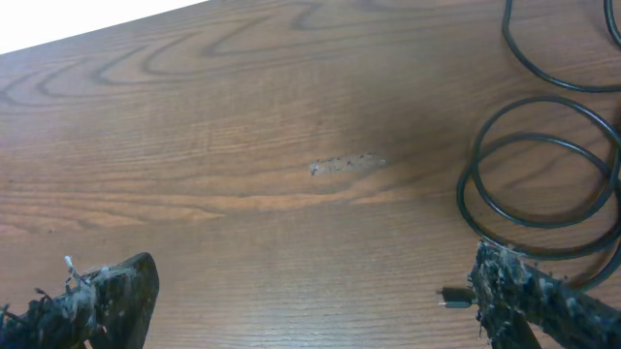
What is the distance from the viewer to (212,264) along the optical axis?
340 mm

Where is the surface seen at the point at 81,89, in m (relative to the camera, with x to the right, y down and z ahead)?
(-0.362, -0.133, 0.497)

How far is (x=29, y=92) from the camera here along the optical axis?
0.528 metres

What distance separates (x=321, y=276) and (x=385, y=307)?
65mm

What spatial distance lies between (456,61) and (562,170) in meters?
0.156

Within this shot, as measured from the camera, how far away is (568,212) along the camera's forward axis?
0.276 m

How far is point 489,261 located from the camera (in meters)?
0.086

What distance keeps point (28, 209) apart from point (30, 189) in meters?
0.032

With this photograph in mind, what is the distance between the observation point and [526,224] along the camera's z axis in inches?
10.97

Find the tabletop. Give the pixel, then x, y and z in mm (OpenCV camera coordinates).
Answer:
[290, 115], at (-21, -70, 383)

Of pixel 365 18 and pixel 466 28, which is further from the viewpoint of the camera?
pixel 365 18

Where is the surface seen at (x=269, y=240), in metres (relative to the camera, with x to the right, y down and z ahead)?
(-0.041, 0.072, 0.334)

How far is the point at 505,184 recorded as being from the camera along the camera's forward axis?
296 mm

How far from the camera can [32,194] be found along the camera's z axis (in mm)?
442

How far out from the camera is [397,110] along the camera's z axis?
351mm

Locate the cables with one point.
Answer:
(539, 166)

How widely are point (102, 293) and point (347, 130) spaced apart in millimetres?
309

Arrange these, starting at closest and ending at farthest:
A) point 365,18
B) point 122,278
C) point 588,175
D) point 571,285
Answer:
point 122,278 → point 571,285 → point 588,175 → point 365,18

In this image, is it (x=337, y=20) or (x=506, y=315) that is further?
(x=337, y=20)
